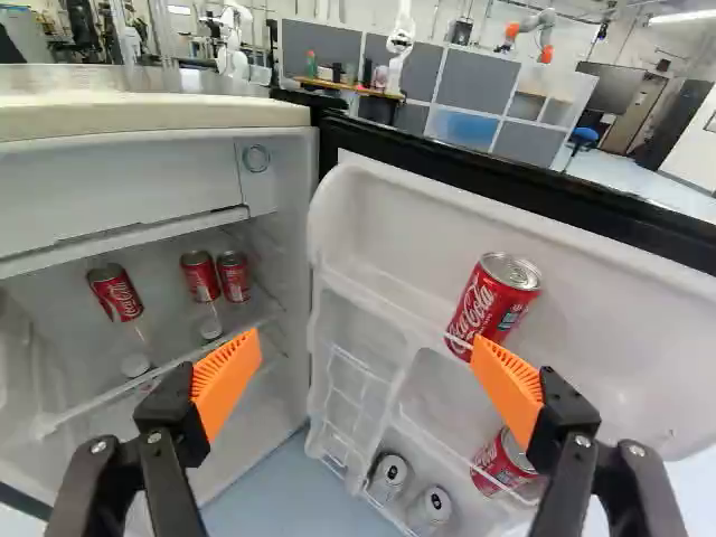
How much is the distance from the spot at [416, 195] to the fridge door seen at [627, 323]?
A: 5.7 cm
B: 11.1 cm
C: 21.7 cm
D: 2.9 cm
C
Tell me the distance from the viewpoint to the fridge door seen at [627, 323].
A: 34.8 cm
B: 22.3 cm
B
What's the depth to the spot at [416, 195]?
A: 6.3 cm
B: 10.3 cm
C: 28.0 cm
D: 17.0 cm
C
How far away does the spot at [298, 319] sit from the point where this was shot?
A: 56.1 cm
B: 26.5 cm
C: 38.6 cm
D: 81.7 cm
A
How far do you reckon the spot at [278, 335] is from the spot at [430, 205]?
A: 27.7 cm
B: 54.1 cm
B
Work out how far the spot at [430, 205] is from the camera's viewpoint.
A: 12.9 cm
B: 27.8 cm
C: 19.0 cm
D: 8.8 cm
B
